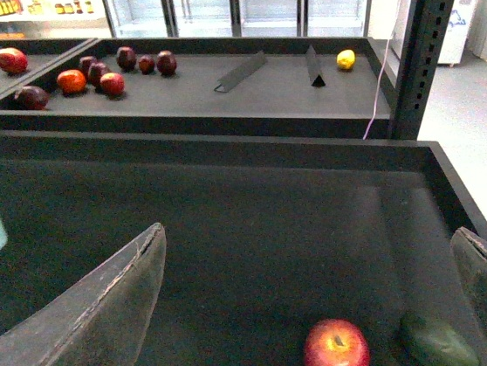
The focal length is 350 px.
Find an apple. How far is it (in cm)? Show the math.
Position in the image: (336, 343)
Edge pixels: (305, 342), (366, 342)
Size in pixels = 366 − 305 = 61 px
True size ≈ 7.3 cm
Distance = focal length × true size ÷ size in pixels = 350 × 7.3 ÷ 61 = 41.9 cm
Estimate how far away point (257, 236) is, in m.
0.641
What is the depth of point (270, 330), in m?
0.483
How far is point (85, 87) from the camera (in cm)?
123.5
